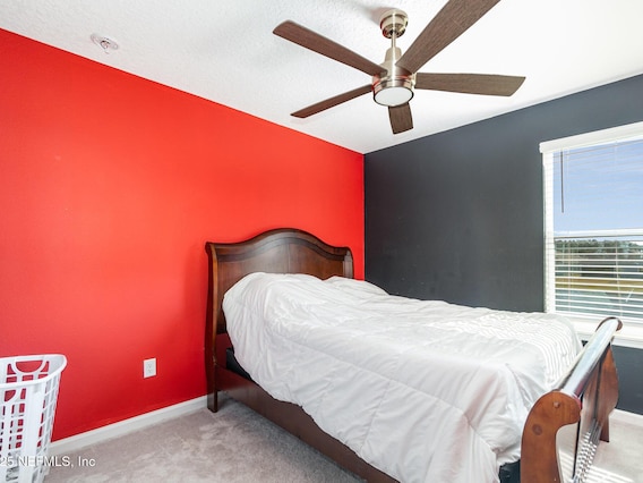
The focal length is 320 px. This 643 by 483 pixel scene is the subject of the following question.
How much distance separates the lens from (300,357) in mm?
1844

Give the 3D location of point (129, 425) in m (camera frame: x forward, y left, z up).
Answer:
(2.28, 1.31, -1.26)

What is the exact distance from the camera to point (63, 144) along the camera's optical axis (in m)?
2.12

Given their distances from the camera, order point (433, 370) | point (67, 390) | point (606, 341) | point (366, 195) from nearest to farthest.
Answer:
1. point (433, 370)
2. point (606, 341)
3. point (67, 390)
4. point (366, 195)

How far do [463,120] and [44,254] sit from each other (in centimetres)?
348

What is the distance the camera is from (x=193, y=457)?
1.95 m

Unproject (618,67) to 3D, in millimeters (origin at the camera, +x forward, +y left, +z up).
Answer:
(2170, -2072, 1210)

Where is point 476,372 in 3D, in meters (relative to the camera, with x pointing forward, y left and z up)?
(1.18, -0.58, -0.49)

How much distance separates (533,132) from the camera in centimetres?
276

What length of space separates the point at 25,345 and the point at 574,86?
414 cm

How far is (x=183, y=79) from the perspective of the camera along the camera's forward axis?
97.1 inches

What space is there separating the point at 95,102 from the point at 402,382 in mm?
2560

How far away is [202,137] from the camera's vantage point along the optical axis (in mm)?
2738

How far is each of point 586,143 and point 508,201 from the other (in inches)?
27.6

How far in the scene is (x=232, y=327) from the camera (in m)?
2.46

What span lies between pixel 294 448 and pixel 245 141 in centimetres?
248

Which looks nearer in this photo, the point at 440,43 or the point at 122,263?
the point at 440,43

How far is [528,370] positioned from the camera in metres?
1.24

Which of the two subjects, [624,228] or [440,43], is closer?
[440,43]

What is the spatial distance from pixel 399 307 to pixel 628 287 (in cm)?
171

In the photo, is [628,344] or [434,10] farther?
[628,344]

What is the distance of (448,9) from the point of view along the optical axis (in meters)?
1.21

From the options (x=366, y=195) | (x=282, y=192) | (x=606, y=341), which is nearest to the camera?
(x=606, y=341)
